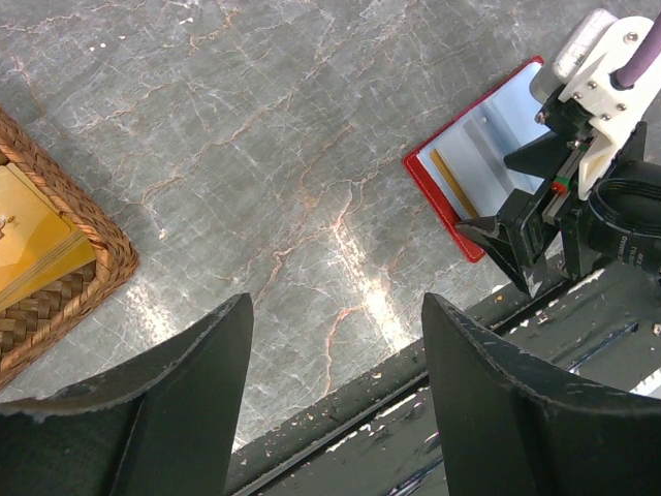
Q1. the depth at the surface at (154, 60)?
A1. It's 31.0 cm away.

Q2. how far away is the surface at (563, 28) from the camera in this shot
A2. About 38.7 cm.

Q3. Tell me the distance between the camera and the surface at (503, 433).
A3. 7.5 cm.

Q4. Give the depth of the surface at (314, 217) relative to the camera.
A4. It's 33.5 cm away.

